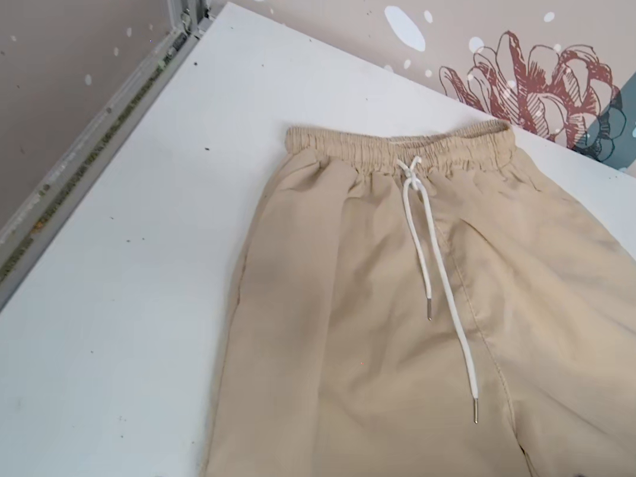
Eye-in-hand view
Euclidean the white drawstring seen at (x=451, y=307)–the spot at (x=399, y=164):
0.167 m
camera range to the white drawstring seen at (x=451, y=307):
0.382 m
the spot at (x=518, y=362) camera distance:
0.365 m
the spot at (x=588, y=333) depth estimate:
0.393 m
